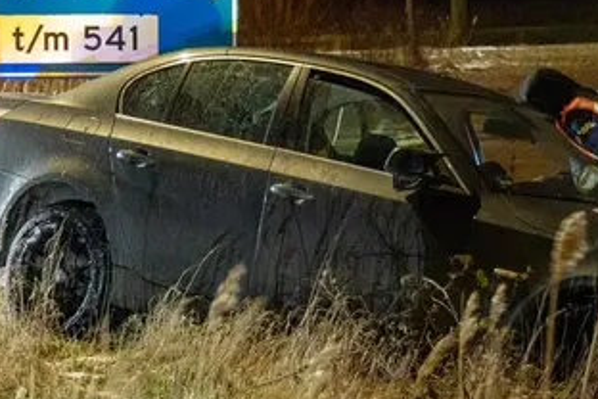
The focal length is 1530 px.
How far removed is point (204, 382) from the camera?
17.9 ft

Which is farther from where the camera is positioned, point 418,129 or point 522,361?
point 418,129

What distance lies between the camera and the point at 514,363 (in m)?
5.69

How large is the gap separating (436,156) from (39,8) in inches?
197

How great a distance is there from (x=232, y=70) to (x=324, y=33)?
25355mm

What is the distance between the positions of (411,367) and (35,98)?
2949 millimetres

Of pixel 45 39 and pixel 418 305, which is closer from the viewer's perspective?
pixel 418 305

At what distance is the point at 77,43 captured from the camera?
10.6m

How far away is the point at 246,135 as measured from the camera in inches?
272

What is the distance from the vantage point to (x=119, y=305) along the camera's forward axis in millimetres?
6987

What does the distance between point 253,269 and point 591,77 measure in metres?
19.8

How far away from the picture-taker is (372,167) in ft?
21.3

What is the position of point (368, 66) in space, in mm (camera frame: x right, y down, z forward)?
(320, -609, 7002)

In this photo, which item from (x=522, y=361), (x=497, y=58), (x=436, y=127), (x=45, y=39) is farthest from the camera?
(x=497, y=58)

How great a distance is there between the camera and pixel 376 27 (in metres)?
38.3

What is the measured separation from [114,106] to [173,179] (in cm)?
71

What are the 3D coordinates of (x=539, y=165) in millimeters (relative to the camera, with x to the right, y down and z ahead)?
(1056, -147, 6713)

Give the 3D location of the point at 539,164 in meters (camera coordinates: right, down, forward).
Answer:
(1.06, -0.16, 6.72)

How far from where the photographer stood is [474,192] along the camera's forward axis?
20.3 feet

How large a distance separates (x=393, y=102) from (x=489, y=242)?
943 millimetres

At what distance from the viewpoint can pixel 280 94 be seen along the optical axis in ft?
22.7

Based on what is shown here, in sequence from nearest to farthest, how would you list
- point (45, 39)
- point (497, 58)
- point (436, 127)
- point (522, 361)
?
point (522, 361) → point (436, 127) → point (45, 39) → point (497, 58)
